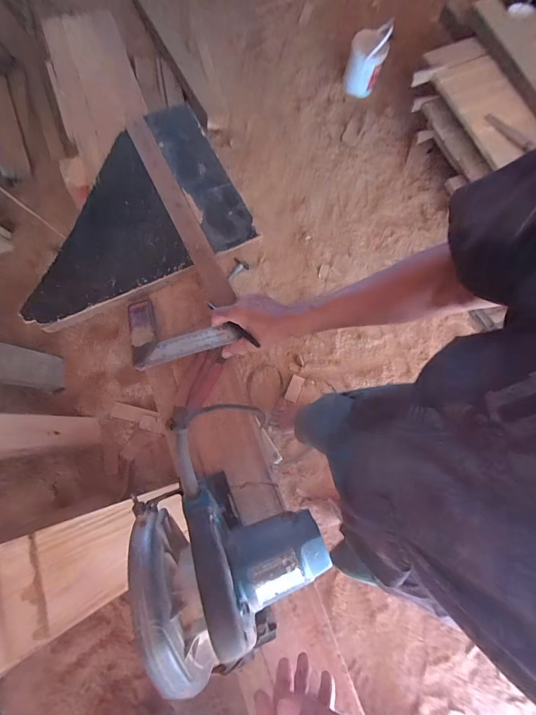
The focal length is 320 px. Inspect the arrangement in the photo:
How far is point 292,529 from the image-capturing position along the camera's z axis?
40.7 cm

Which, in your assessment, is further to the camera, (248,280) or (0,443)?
(248,280)

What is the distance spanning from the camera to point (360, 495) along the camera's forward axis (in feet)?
1.36

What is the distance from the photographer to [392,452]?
362 mm

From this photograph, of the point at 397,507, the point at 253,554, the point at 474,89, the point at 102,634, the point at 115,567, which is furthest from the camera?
the point at 474,89

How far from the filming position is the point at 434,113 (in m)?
1.35

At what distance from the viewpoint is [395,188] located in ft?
4.99

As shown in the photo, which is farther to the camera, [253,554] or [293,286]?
[293,286]

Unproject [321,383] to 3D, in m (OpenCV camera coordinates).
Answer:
(0.214, 0.103, 1.293)

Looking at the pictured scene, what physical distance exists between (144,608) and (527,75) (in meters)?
2.04

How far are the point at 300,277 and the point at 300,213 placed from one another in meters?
0.29

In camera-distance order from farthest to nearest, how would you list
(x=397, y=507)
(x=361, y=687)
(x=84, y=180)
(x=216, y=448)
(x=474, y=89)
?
(x=474, y=89)
(x=361, y=687)
(x=84, y=180)
(x=216, y=448)
(x=397, y=507)

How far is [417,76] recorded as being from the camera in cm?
126.1

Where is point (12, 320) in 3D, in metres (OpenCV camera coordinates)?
(-0.880, -0.128, 1.117)

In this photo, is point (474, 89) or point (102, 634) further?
point (474, 89)

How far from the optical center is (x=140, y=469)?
1.10m

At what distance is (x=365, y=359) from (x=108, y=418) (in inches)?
39.37

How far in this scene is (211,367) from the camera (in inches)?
21.75

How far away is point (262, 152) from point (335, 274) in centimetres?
67.0

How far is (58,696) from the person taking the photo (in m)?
0.85

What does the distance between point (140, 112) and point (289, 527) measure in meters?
0.78

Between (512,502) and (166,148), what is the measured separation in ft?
2.45

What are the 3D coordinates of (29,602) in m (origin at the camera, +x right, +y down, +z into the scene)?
(-0.433, 0.444, 0.588)
